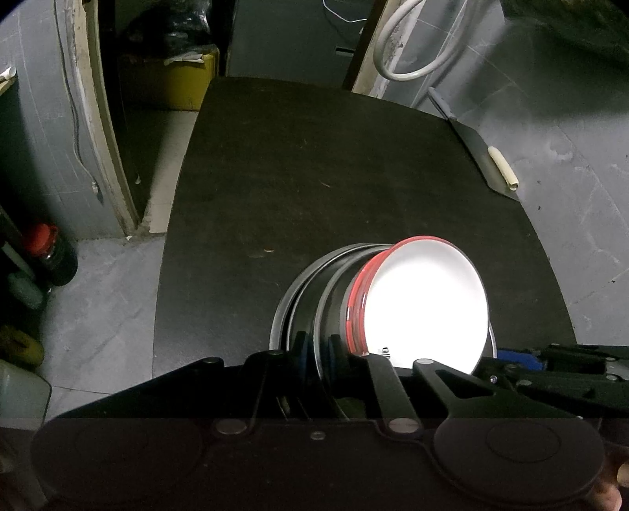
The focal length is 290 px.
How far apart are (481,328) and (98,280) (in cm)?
116.6

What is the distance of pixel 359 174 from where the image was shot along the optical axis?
30.3 centimetres

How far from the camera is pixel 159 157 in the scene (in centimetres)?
119.9

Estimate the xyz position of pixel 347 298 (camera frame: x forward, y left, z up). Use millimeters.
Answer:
(132, -14, -14)

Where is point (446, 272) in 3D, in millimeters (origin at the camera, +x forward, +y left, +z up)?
(153, -72, -3)

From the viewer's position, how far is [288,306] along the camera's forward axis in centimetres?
17.4

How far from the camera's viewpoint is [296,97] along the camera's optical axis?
0.358 metres

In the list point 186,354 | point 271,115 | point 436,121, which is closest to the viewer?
point 186,354

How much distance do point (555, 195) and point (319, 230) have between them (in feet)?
1.210

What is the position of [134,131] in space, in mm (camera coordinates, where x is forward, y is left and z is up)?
(1242, 997, 740)

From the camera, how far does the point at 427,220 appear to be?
296mm

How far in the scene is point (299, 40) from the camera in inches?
30.75

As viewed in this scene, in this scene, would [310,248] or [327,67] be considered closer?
[310,248]

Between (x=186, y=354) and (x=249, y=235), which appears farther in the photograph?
(x=249, y=235)

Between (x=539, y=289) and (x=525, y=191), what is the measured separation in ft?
0.588

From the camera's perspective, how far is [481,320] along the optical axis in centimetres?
14.7

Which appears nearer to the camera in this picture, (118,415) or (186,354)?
(118,415)

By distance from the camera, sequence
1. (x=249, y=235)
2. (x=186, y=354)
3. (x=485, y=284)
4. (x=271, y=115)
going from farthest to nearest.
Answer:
(x=271, y=115), (x=485, y=284), (x=249, y=235), (x=186, y=354)

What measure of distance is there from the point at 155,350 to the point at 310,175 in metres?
0.214

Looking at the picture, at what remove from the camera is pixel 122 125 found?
2.337ft

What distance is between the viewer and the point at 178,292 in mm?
195

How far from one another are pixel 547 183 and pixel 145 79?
173.3 cm

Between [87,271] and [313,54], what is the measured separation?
1162mm
